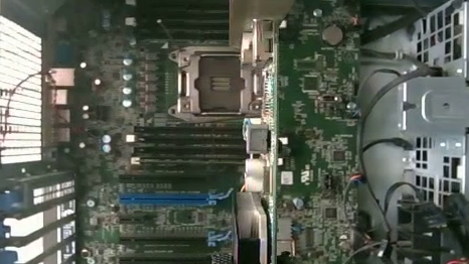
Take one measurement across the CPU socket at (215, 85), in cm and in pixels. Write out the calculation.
True size: about 7.4 cm
Opposite edges: (215, 46), (215, 120)
Size in pixels = 120 - 46 = 74 px
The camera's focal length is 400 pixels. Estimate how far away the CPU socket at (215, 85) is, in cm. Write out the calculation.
Depth = focal length * true size / size in pixels = 400 * 7.4 / 74 = 40.0 cm
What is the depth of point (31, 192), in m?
0.30
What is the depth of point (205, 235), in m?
0.40
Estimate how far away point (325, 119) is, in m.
0.41
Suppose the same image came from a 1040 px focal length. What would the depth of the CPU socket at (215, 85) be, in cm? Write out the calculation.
Depth = focal length * true size / size in pixels = 1040 * 7.4 / 74 = 104.0 cm
